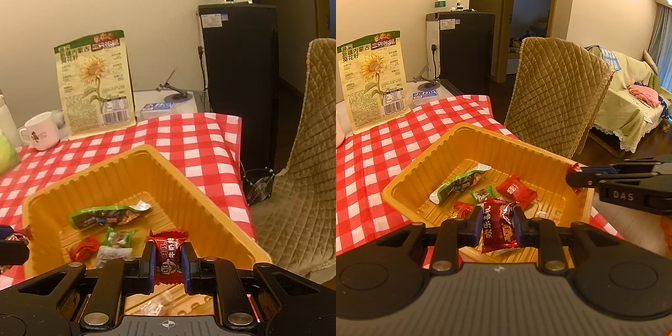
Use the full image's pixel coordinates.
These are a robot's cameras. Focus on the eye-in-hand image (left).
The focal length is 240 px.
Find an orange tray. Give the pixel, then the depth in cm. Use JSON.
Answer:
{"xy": [168, 172], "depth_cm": 31.3}

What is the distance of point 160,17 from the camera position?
1032 mm

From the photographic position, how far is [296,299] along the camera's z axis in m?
0.058

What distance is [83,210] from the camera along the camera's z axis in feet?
1.029

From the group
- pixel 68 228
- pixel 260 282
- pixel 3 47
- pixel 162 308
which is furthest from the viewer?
pixel 3 47

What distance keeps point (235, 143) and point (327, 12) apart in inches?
92.71

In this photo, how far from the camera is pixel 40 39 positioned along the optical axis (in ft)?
3.525

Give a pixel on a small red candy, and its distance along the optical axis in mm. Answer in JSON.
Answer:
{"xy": [168, 251], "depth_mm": 123}

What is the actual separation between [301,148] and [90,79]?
2.243ft

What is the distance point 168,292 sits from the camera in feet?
0.760

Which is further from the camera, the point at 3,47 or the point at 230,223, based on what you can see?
the point at 3,47

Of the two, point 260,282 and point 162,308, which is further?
point 162,308

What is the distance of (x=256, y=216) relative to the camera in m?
0.729

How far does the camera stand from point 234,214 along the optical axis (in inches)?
12.74

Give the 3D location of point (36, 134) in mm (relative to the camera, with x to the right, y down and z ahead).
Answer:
(-338, -92, 568)

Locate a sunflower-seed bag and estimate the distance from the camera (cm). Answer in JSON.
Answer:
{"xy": [95, 83], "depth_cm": 58.2}

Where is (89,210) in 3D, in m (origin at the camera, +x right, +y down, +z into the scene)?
(-0.106, 0.056, 0.315)

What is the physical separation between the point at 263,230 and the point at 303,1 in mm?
2542

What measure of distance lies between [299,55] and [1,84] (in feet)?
9.393

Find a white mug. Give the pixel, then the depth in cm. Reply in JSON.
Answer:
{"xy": [40, 131], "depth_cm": 56.8}

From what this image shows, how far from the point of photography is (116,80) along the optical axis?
58.0 centimetres

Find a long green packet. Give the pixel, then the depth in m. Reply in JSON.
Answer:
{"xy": [103, 216], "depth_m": 0.321}
